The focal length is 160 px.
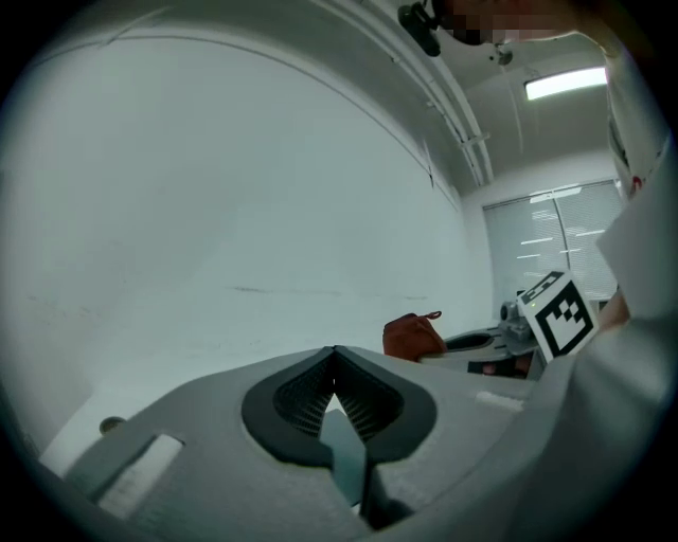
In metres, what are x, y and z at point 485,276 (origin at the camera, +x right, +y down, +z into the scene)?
(2.038, 0.108, 1.754)

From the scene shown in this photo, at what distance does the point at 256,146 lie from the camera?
15.31 inches

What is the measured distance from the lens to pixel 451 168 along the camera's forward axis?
213.3 centimetres

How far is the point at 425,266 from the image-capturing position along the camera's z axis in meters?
0.917

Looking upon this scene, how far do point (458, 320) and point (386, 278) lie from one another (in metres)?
1.240

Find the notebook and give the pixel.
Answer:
[341, 445]

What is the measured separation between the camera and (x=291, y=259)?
0.437m

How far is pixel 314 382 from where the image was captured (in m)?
0.077

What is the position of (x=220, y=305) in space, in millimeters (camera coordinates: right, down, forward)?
(-275, 85, 321)

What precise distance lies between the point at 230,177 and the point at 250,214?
0.122 m

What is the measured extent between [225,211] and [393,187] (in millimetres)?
806

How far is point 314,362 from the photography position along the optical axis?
0.274ft

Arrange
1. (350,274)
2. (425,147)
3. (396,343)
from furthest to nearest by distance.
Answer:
(425,147)
(350,274)
(396,343)

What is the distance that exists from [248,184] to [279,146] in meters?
0.188

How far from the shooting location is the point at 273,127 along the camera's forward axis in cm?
42.2

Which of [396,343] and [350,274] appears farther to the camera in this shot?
[350,274]

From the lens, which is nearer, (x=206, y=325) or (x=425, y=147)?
(x=206, y=325)

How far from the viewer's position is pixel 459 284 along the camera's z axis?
1.388 metres

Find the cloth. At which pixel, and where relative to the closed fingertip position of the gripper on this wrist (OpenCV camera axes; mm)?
[413,337], offset (84, 30, 66)
